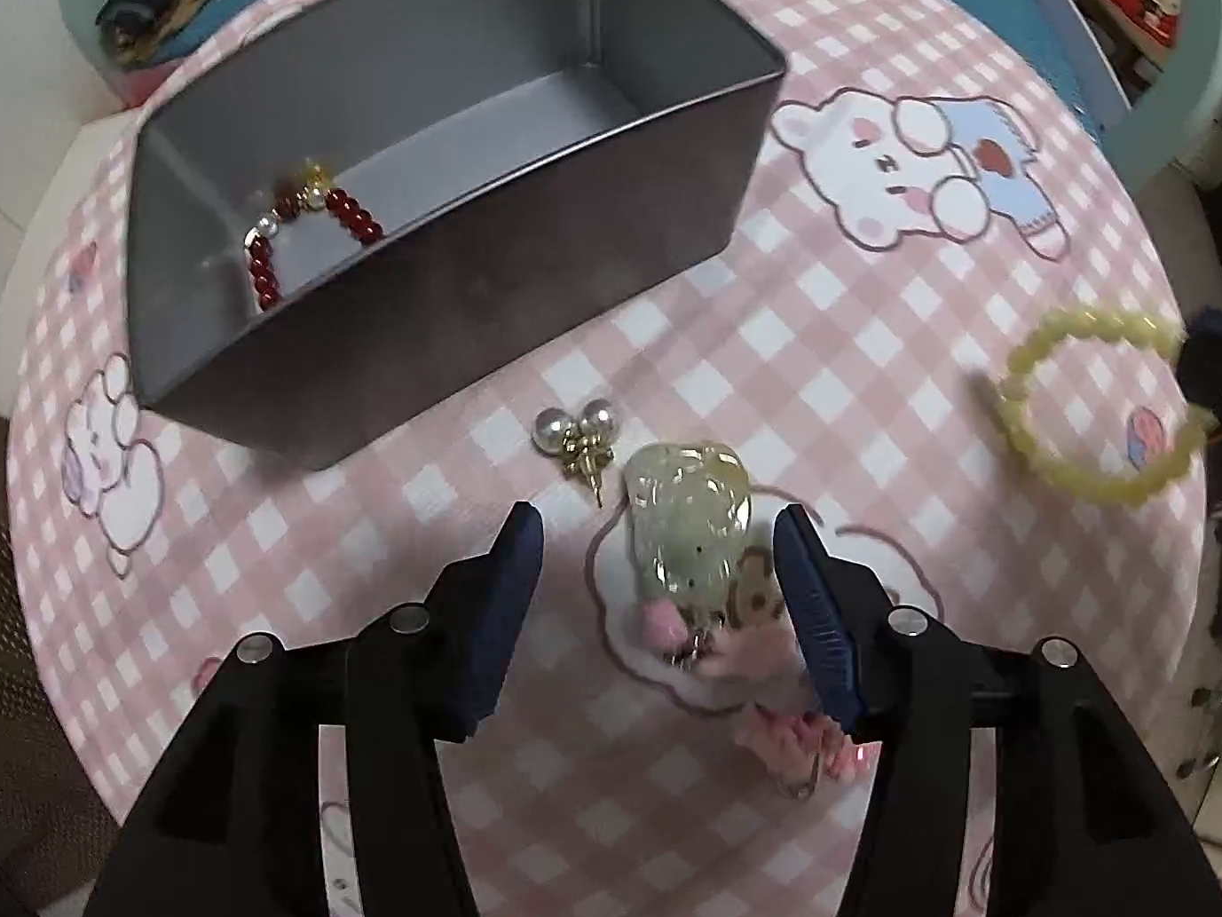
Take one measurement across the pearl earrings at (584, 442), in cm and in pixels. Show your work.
Real span ≈ 2.0 cm
Opposite edges: (561, 468), (616, 409)
Span in the image = √((616 − 561)² + (468 − 409)²) = 81 px
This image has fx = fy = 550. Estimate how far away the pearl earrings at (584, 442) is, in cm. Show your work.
Distance = focal length × real span ÷ span in the image = 550 × 2.0 ÷ 81 = 13.6 cm
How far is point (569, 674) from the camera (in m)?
0.117
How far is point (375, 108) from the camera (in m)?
0.143
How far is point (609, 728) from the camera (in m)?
0.113
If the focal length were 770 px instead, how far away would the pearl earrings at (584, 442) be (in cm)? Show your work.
Distance = focal length × real span ÷ span in the image = 770 × 2.0 ÷ 81 = 19.0 cm
